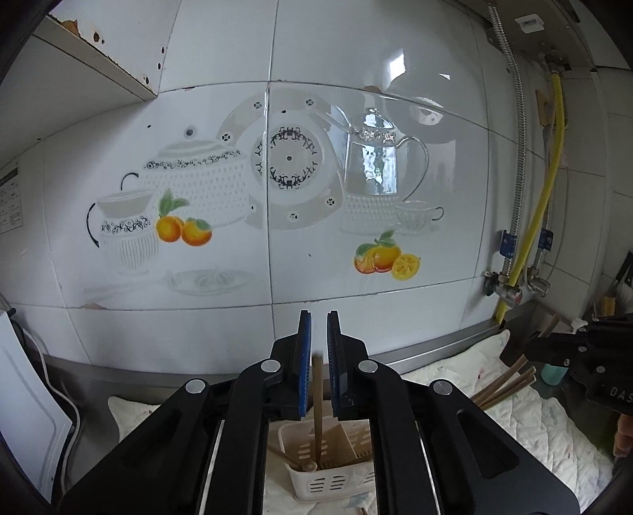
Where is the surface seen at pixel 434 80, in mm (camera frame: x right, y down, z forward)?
(157, -238, 239)

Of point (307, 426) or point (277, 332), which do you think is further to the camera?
point (277, 332)

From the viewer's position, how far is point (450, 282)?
346 mm

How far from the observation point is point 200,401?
6.1 cm

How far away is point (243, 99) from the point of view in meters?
0.204

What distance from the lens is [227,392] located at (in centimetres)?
7.3

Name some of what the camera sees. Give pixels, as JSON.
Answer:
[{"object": "cream slotted utensil caddy", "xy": [317, 481]}, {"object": "thin wooden chopstick", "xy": [317, 396]}]

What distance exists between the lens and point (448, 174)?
28.7cm

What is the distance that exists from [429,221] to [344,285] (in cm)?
14.3

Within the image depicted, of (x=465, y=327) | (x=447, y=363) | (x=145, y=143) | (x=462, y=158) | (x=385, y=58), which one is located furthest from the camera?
(x=465, y=327)

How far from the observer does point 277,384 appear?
76 millimetres

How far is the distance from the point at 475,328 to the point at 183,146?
0.549m

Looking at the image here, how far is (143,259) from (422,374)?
43.8 cm

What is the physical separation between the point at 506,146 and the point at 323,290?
39.6 cm

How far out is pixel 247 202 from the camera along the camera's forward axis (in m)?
0.239

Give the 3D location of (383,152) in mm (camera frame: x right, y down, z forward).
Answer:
(75, -120, 257)

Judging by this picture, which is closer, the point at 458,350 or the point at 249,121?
the point at 249,121

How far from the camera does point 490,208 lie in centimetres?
32.5
